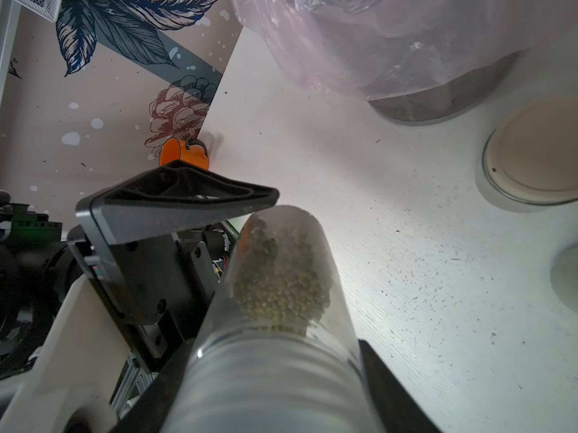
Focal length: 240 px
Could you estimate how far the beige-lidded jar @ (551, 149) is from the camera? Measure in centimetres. About 20.8 cm.
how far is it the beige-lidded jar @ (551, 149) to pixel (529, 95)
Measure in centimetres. About 14.7 cm.
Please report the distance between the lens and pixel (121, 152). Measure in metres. About 0.591 m.
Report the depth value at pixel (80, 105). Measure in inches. About 19.2 in.
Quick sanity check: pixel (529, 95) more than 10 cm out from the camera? Yes.
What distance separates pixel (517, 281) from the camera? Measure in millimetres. About 301 mm.
